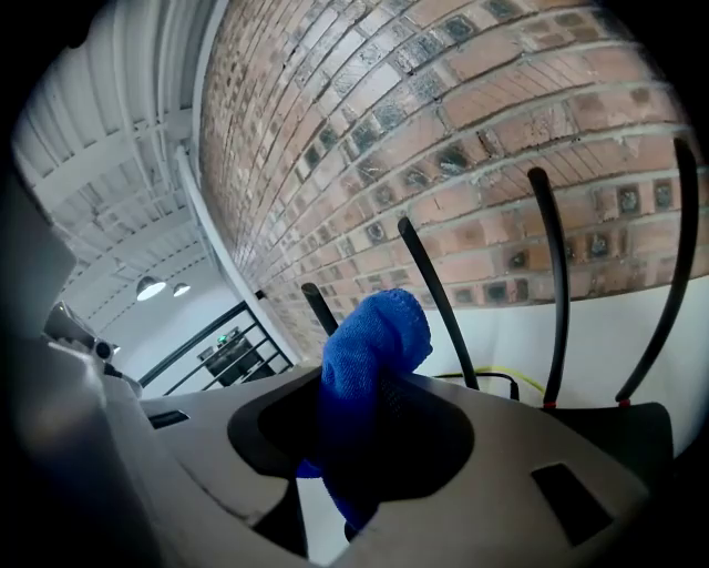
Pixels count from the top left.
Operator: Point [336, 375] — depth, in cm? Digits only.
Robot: 8.3
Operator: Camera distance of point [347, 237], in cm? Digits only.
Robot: 44.4
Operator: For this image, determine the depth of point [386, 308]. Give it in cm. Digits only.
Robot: 10.7
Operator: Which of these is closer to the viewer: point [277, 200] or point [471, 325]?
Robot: point [471, 325]
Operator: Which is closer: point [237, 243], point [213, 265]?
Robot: point [237, 243]
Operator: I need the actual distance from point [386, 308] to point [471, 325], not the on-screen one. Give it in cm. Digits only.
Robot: 27.5
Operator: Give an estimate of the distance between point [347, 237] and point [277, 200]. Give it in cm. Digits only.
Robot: 35.5
